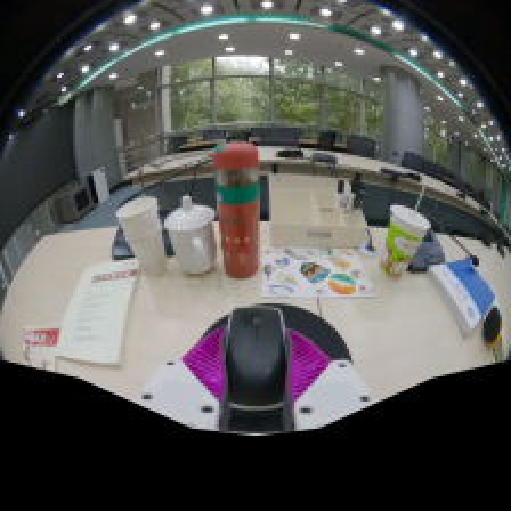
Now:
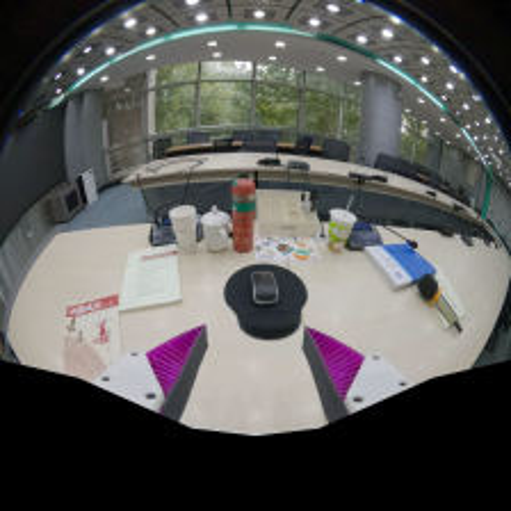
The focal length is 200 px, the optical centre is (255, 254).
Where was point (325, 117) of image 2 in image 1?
[345, 117]
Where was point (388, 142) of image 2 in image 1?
[413, 140]
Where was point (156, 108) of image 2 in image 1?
[172, 106]
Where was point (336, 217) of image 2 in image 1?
[403, 219]
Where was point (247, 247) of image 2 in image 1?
[247, 269]
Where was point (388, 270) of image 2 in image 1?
[461, 305]
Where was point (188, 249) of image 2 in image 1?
[150, 269]
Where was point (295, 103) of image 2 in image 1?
[315, 103]
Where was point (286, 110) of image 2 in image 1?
[306, 110]
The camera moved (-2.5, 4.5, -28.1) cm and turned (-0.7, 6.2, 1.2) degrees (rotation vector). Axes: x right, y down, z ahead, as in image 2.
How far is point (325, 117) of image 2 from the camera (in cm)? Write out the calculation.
In image 1: (345, 117)
Lens distortion: too large to triangulate
Estimated depth ≈ 422.5 cm
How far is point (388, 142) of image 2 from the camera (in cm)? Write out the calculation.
In image 1: (413, 140)
Lens distortion: too large to triangulate
Estimated depth ≈ 287.0 cm
